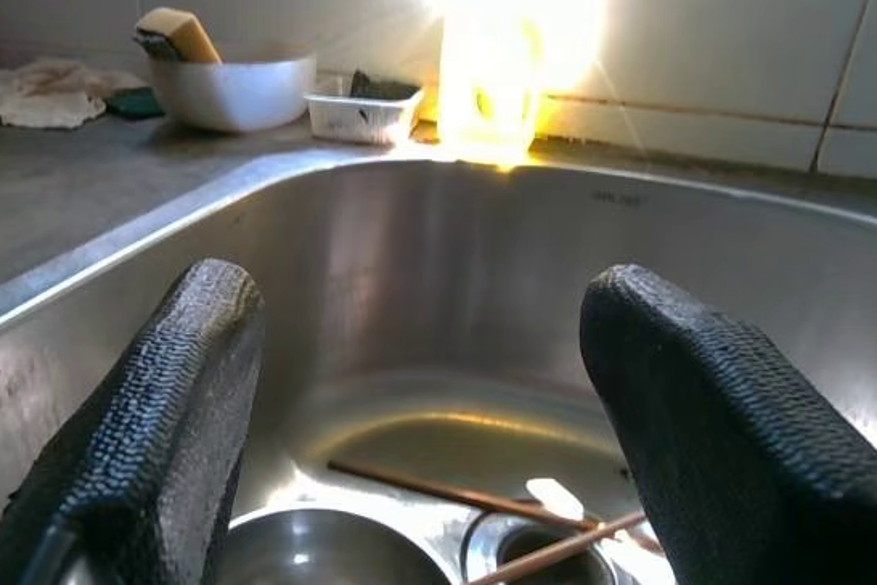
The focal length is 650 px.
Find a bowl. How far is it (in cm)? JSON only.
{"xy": [251, 92], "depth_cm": 47.6}
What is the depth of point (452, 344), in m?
0.498
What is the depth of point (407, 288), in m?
0.477
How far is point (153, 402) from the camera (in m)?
0.063
